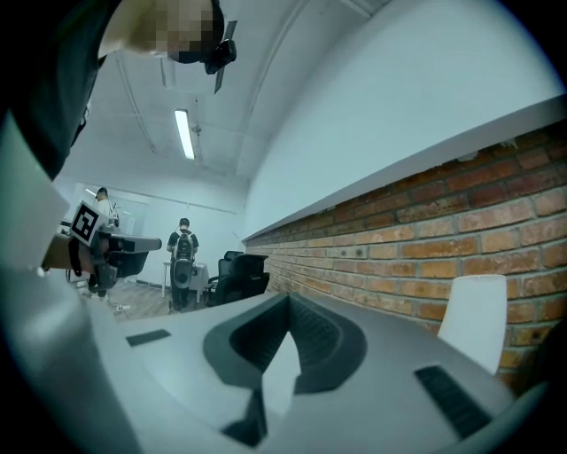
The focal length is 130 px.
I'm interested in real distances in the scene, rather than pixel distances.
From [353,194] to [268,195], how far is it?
1025mm

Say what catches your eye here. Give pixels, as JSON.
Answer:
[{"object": "person", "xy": [183, 248]}]

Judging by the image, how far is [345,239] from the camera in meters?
0.590

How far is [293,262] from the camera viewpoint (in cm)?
95.9

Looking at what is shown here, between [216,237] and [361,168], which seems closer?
[361,168]

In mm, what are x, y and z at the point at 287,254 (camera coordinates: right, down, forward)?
(5, 230, 1069)

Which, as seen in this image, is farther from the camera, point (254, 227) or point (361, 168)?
point (254, 227)

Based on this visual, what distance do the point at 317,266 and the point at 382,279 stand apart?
1.210 feet

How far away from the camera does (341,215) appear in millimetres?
632

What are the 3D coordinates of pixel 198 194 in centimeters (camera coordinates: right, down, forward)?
(-214.8, -77.5, 284.2)

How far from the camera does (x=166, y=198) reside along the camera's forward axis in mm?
2490

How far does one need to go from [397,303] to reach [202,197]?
3634mm

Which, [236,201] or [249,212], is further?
[236,201]

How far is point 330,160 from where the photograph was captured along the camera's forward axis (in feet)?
1.822

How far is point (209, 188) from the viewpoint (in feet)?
9.754

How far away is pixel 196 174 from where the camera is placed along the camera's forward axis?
2.859 metres

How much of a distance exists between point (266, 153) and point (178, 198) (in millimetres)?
2364

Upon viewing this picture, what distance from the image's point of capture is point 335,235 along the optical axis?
0.649 metres
